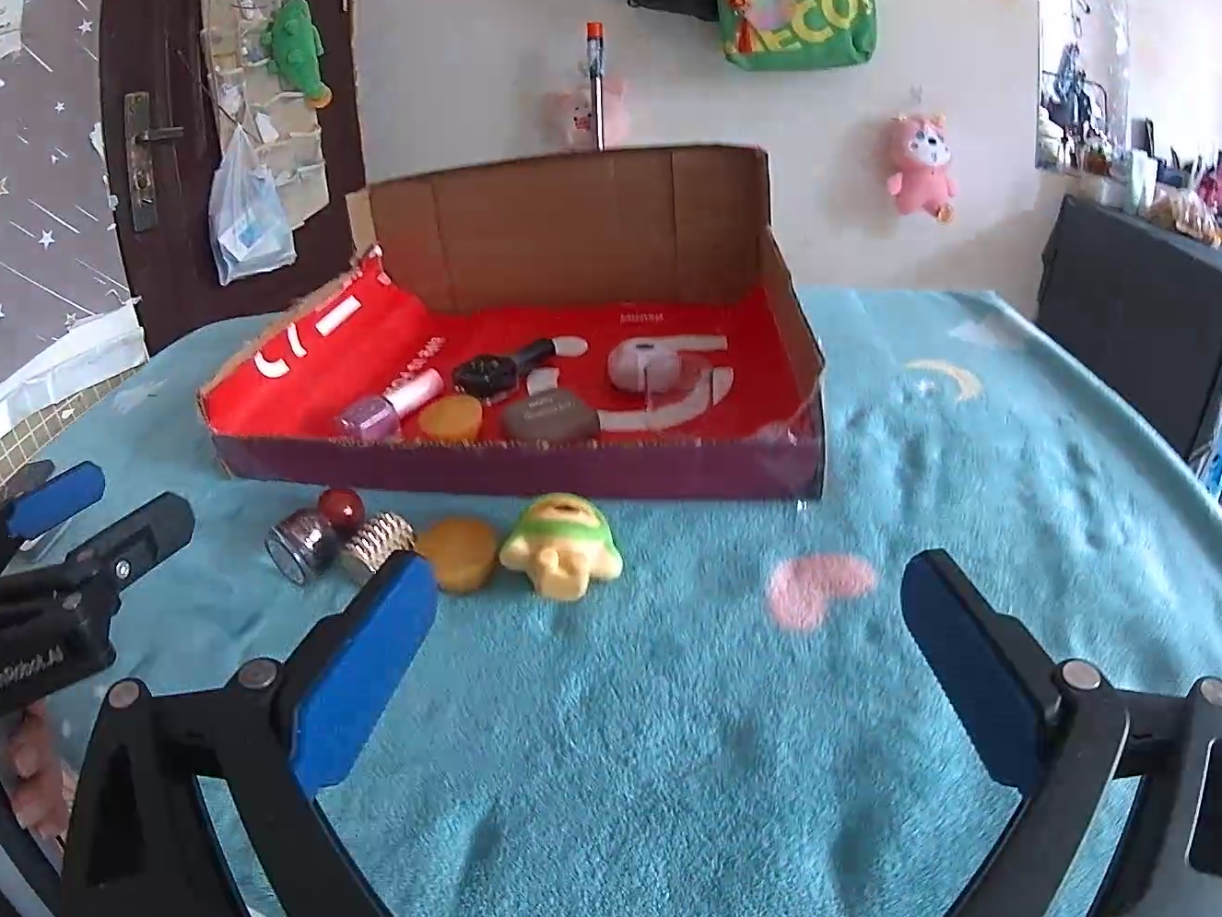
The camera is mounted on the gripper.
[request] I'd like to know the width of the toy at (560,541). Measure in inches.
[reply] ~1.6 in
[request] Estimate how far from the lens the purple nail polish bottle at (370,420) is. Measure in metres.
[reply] ~0.301 m
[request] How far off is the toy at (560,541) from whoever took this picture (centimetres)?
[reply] ~20.4 cm
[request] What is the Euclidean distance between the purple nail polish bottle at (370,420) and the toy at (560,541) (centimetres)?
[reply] ~17.0 cm
